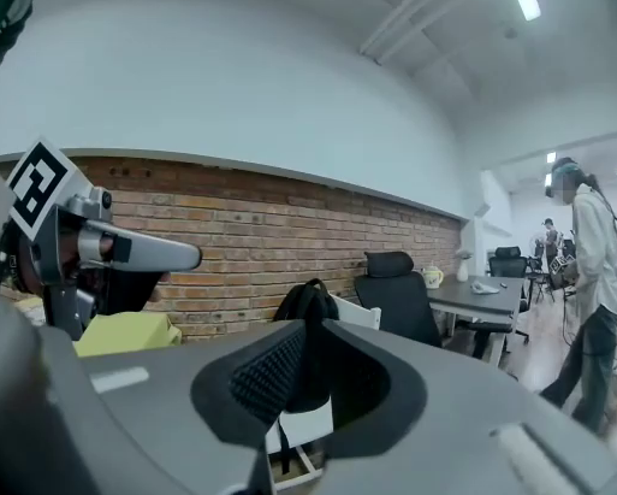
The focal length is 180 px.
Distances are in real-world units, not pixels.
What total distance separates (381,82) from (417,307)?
1765mm

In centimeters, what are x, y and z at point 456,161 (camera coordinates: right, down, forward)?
(181.4, -102.0, 168.6)

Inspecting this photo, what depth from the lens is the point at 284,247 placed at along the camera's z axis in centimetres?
92.2

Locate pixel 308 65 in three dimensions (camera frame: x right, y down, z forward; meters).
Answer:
(-0.012, -1.132, 0.823)

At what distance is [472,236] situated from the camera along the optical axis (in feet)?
5.79

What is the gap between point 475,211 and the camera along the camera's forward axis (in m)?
1.71

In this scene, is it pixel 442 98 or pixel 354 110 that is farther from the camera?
pixel 442 98

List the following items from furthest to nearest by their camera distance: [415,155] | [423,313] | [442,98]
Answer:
[442,98], [415,155], [423,313]

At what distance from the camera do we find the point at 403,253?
42.66 inches

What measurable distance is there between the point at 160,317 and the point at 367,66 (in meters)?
2.16

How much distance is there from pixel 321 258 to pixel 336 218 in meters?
0.26

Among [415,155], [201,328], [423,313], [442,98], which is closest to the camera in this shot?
[201,328]

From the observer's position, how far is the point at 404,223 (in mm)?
1361

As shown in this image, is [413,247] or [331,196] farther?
[413,247]

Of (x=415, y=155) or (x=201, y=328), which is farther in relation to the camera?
(x=415, y=155)

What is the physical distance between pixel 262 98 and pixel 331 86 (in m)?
0.50

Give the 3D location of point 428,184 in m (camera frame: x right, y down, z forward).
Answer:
(1.043, -0.530, 1.332)

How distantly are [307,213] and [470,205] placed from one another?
2.21 meters

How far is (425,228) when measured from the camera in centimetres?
150.3

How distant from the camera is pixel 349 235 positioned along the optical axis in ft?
3.62

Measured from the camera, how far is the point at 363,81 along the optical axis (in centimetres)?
102.8

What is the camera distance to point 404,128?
1216 millimetres

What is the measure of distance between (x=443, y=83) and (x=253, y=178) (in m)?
2.59
